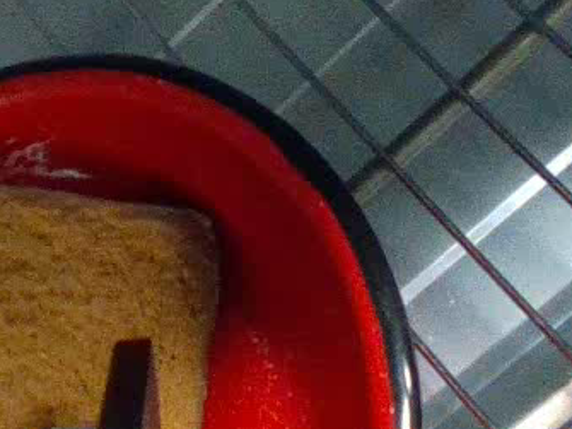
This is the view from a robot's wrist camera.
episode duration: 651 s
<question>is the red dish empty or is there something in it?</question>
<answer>It's not empty, there's a tan, rough-textured block in it.</answer>
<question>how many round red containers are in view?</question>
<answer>just one</answer>
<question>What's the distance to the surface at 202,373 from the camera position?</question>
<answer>Approx. 22.5 centimeters</answer>
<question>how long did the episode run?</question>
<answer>The episode ran 651 s.</answer>
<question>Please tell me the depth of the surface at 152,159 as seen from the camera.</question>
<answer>Approx. 23.1 centimeters</answer>
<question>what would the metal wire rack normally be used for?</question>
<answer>holding or draining dishes</answer>
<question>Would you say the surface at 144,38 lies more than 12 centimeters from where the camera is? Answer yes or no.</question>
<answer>Yes</answer>
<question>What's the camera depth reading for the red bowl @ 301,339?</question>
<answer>Approx. 22.1 centimeters</answer>
